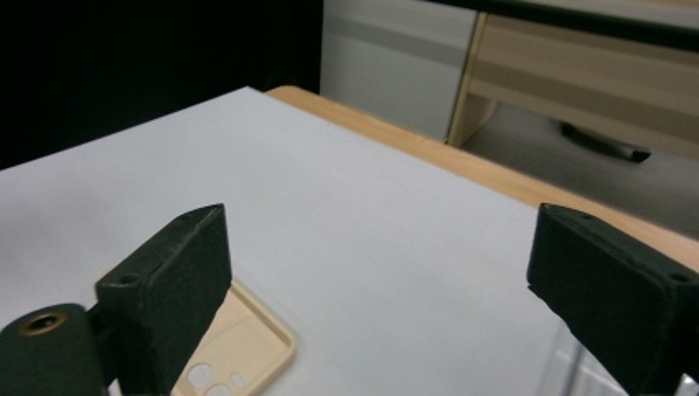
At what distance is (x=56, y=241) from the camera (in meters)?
0.335

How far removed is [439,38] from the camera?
141.0cm

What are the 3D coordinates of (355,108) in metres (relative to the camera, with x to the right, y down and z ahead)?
(0.034, -0.454, 1.827)

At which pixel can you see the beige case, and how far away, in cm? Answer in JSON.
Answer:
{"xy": [239, 347], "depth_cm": 26.4}

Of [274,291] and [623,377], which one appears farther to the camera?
[274,291]

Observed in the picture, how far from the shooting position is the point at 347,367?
0.257m

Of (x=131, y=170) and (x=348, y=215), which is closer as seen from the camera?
(x=348, y=215)

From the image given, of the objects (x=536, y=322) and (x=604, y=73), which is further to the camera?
(x=604, y=73)

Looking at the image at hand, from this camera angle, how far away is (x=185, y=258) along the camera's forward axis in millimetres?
73

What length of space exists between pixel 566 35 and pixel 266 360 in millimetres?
1358

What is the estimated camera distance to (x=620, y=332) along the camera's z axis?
0.070 m

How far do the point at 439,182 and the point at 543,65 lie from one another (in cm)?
108.9

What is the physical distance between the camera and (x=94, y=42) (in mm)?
1062

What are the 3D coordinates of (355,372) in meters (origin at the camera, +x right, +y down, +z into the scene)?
(0.005, 0.125, 0.254)

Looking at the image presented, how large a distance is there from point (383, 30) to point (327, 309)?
149.0 centimetres

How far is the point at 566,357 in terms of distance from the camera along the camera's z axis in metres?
0.270

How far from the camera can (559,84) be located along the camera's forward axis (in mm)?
1254

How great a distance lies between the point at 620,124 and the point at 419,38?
2.593ft
